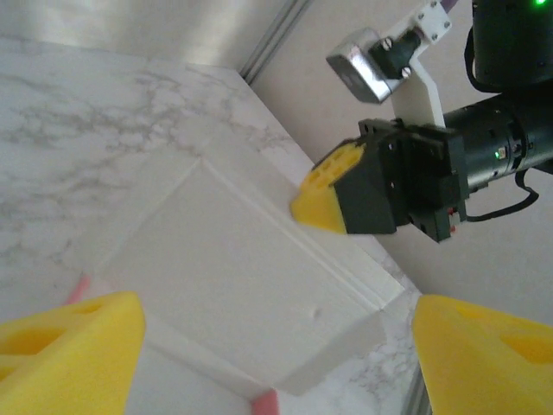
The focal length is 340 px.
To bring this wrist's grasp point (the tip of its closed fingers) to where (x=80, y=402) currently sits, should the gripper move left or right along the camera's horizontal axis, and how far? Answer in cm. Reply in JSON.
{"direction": "left", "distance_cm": 4.0}

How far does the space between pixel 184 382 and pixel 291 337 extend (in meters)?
0.113

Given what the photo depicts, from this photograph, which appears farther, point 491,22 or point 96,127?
point 96,127

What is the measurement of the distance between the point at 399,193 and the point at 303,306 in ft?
0.394

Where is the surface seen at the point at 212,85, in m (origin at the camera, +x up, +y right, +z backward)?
(0.250, -0.131, -0.697)

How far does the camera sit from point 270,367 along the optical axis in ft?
1.009

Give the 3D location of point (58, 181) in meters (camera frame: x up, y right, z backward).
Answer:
(0.027, -0.232, -0.359)

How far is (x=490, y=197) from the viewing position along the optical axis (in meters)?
0.646

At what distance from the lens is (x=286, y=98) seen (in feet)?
2.697

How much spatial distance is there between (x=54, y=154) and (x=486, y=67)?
41.6cm

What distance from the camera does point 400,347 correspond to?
0.545m

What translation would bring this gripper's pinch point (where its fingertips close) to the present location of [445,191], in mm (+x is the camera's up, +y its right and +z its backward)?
(38, 97, -98)

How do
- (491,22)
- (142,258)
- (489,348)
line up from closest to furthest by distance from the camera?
(489,348), (491,22), (142,258)

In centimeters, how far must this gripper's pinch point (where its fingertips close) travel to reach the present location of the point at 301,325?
20.3

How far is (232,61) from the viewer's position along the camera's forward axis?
31.06 inches

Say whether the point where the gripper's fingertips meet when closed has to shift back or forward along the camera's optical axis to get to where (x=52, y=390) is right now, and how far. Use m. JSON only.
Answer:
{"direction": "back", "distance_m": 0.036}

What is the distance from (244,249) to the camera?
24.9 cm

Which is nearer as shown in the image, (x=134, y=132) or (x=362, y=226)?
(x=362, y=226)

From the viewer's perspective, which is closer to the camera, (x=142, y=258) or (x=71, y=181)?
(x=142, y=258)

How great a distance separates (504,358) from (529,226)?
2.328 ft

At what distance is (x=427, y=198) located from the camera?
20.8cm

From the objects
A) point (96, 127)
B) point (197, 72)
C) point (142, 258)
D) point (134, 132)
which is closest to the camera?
point (142, 258)

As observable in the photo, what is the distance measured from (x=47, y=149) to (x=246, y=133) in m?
0.361

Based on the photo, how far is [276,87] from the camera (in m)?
0.831

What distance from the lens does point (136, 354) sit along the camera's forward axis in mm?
92

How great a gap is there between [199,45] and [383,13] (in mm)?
373

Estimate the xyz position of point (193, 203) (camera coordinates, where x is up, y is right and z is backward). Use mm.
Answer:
(2, -55, -231)
